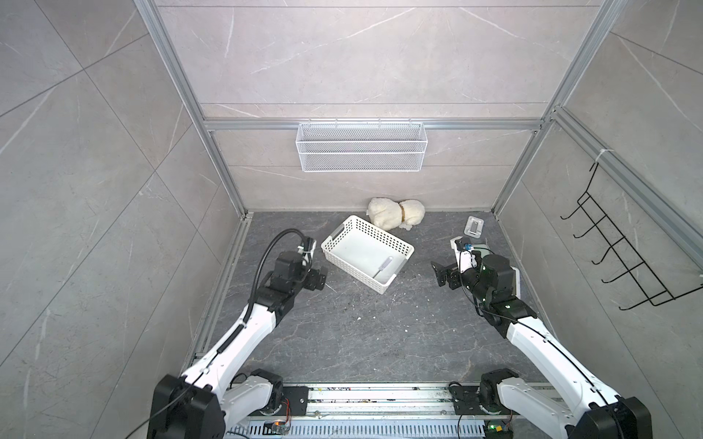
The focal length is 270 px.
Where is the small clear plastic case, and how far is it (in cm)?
(474, 224), 116.2 cm
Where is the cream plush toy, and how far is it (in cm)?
(387, 214), 108.8 cm
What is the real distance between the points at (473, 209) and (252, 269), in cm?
102.5
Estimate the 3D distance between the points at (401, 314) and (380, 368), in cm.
19.1
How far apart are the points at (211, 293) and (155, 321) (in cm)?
27.6
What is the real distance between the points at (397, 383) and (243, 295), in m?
0.598
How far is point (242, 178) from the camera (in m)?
1.129
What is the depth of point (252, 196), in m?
1.218
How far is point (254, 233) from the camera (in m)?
1.158
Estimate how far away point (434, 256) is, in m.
1.072
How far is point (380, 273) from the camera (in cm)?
102.1
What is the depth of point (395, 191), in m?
1.191
